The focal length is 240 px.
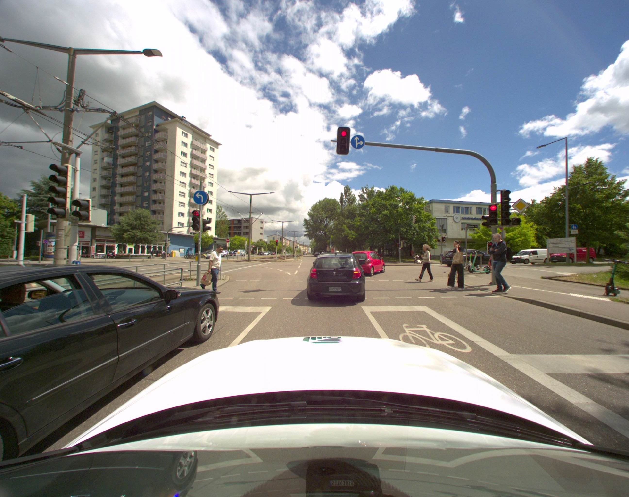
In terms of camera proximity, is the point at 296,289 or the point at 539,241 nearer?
the point at 296,289

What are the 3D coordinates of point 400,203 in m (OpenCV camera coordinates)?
(12.93, -6.79, 37.57)

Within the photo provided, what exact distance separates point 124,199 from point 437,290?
274ft

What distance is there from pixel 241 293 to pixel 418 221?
33440mm

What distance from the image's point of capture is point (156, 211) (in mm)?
64222

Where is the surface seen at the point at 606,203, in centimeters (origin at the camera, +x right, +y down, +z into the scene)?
(2189, -324, 1794)

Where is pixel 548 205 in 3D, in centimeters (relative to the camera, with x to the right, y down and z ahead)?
(1933, -348, 1984)

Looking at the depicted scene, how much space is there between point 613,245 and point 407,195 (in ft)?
137

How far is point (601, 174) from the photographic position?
60.1 ft

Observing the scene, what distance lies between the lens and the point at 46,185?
5489 centimetres

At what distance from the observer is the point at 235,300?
6.99 metres

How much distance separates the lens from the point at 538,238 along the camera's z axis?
4114 cm

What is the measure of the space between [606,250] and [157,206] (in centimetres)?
9974

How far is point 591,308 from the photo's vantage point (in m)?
5.36

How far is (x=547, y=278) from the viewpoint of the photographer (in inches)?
496

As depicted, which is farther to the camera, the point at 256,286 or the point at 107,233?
the point at 107,233

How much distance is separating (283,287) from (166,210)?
66977 mm

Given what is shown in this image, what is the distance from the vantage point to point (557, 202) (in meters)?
19.6

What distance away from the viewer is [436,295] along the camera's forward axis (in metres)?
7.43

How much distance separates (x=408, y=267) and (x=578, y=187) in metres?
14.6

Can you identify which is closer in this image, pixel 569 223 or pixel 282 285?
pixel 282 285

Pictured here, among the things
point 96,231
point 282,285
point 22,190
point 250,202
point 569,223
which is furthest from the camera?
point 22,190

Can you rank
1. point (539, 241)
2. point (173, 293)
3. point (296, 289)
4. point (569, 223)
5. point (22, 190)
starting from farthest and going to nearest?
point (22, 190), point (539, 241), point (569, 223), point (296, 289), point (173, 293)
